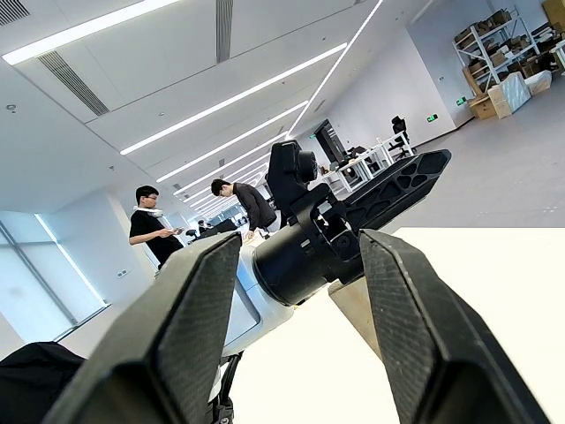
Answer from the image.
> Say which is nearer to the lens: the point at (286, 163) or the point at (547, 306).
the point at (286, 163)
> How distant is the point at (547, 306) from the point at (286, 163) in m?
0.38 m
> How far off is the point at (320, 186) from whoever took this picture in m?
0.17 m
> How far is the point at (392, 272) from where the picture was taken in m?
0.07 m
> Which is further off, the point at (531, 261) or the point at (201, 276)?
the point at (531, 261)
